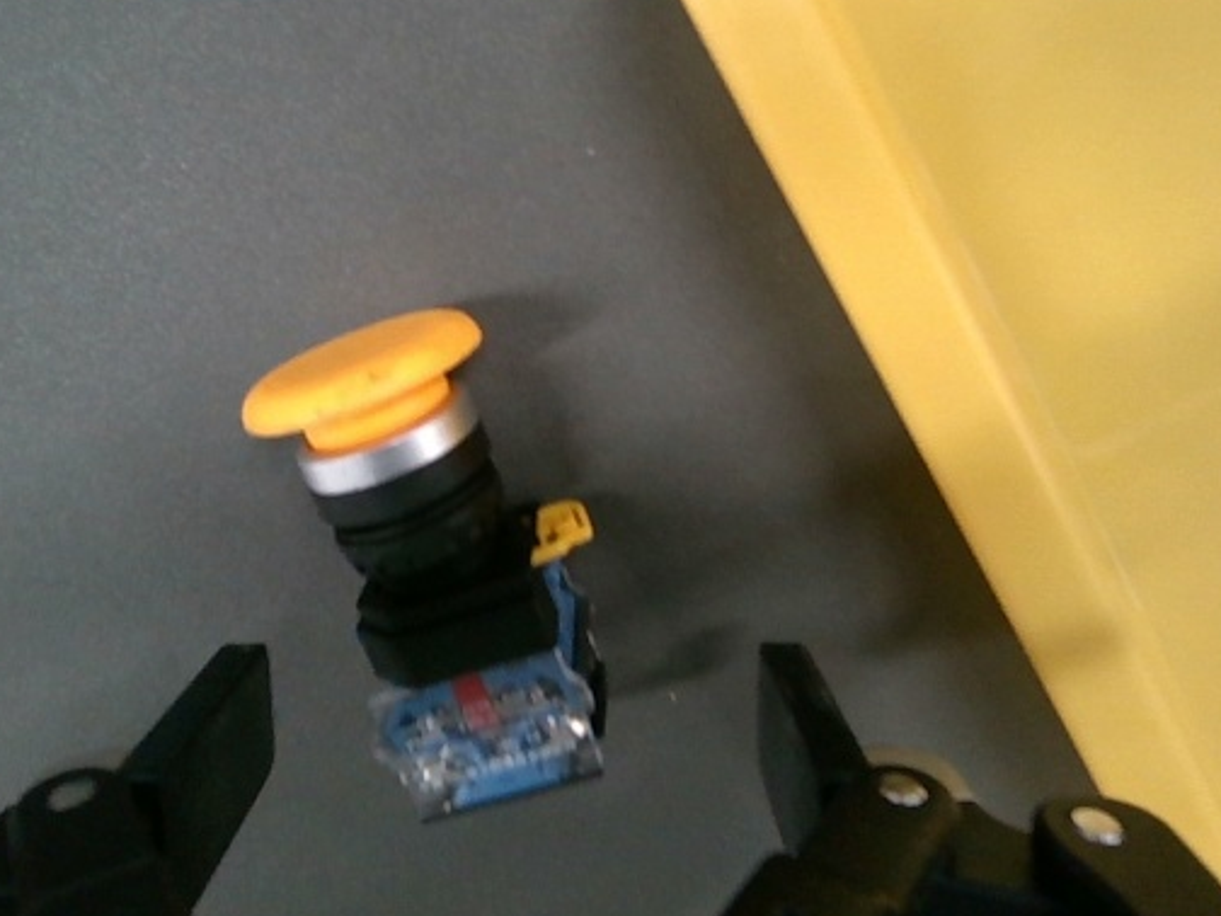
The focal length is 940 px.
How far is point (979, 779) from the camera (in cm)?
18.0
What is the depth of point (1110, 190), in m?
0.152
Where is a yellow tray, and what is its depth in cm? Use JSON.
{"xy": [1011, 6], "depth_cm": 14.6}
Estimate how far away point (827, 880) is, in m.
0.087
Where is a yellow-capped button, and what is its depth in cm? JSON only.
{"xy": [374, 381], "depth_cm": 14.0}
